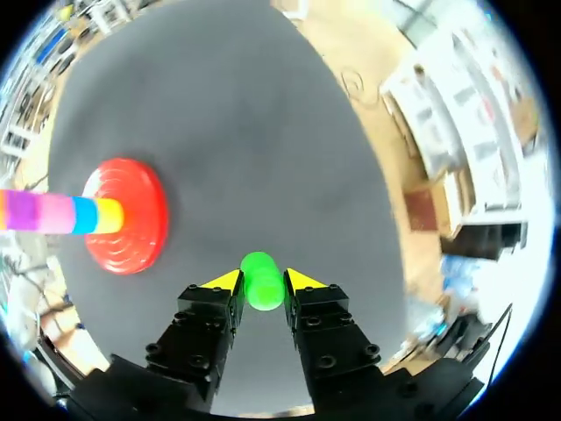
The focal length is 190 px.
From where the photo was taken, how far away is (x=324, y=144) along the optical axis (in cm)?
25.2

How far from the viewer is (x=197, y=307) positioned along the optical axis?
0.264 ft

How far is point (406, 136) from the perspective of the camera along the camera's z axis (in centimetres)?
106.8

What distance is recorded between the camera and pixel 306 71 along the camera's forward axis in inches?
10.01

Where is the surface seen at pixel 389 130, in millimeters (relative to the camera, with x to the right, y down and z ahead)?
(861, -540, 1059)

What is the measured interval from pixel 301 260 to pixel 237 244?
89mm

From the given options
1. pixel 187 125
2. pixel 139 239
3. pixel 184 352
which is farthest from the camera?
pixel 187 125

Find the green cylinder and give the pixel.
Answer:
(261, 279)

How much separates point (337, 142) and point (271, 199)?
0.131m

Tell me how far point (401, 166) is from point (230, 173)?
4.255 ft

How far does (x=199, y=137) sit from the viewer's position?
0.236 m

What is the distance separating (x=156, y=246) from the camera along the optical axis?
0.690ft

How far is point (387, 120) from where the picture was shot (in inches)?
41.77

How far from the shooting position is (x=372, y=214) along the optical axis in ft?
0.839

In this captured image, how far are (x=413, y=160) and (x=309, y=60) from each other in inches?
51.42

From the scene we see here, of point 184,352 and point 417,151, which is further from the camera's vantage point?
point 417,151

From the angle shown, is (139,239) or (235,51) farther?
(235,51)

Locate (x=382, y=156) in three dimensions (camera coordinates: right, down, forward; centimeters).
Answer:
(74.6, -32.2, 104.1)
